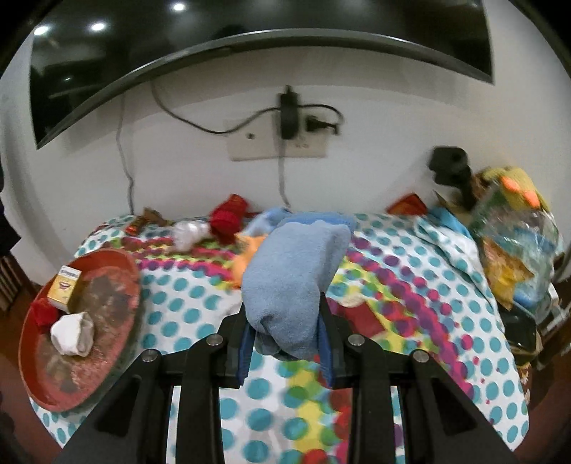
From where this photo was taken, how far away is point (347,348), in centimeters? Roughly 7.5 centimeters from the viewpoint.
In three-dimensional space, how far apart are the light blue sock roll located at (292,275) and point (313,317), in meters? I get 0.022 meters.
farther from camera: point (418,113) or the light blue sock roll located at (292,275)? Point (418,113), it's more distant.
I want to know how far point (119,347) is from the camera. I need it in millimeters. About 173 millimeters from the camera.
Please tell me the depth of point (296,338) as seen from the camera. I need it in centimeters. Close to 9.3 centimeters.
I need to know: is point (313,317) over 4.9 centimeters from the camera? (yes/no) Yes.
